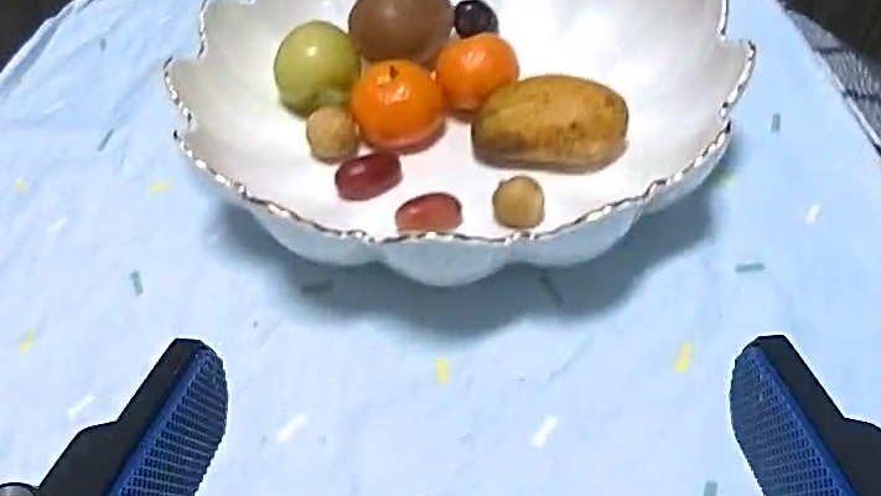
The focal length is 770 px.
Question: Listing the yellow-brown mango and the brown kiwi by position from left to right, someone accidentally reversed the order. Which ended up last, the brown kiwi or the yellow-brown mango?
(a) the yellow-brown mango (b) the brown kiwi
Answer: b

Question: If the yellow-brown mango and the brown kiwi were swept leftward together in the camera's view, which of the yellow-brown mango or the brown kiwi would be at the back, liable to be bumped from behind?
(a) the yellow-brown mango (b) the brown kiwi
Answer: a

